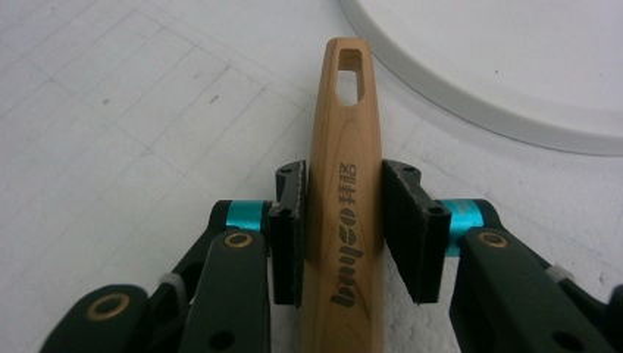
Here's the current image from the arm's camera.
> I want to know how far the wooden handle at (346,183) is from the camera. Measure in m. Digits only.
0.084
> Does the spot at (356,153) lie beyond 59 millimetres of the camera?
Yes.
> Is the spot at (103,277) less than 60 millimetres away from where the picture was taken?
No.
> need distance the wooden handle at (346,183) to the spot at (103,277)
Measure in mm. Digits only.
85
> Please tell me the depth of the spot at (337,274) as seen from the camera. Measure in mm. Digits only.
75
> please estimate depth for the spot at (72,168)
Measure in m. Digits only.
0.118
